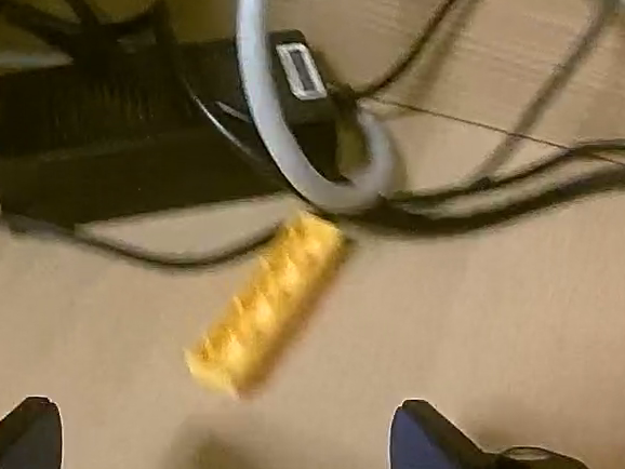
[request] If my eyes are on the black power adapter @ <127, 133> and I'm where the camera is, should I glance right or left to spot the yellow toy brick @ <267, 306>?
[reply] right
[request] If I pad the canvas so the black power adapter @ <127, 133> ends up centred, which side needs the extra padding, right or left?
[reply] left
